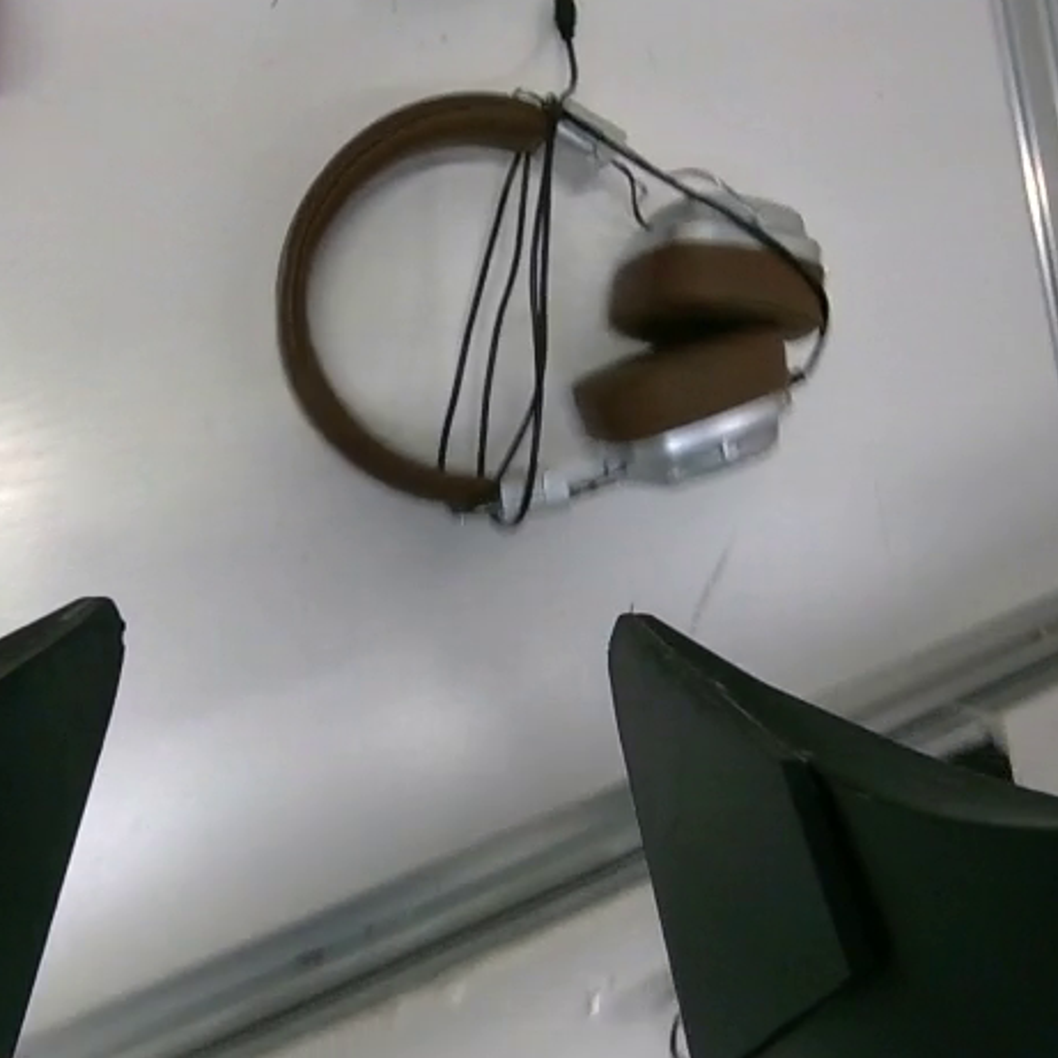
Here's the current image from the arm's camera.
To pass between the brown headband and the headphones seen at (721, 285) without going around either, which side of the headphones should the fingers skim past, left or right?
Left.
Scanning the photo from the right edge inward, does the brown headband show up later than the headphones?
Yes.
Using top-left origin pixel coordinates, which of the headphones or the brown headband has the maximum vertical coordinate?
The headphones.
